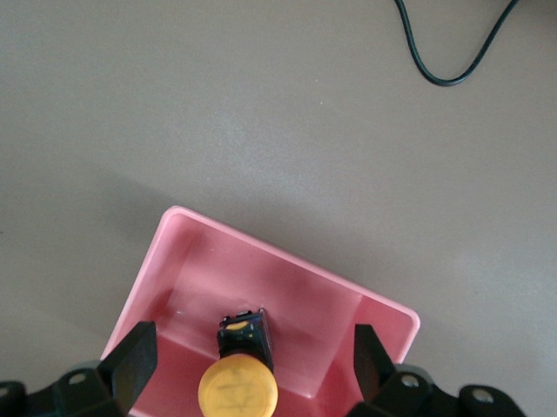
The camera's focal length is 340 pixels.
- What left-right shift would put the TCP in line with the orange-yellow button near <237, 388> in centimeters?
- left by 1.0 cm
- In this image, how far are the gripper's fingertips from the pink bin near <296, 282>?
A. 1.8 cm
B. 3.8 cm
C. 16.9 cm
D. 8.0 cm
- D
- Find the distance between the orange-yellow button near <237, 388> and the camera.
A. 44.0 cm
B. 26.6 cm
C. 72.6 cm
D. 16.1 cm
- D
- wrist camera: gripper needs up or down to point at the orange-yellow button near <237, 388>?
A. down
B. up
- A
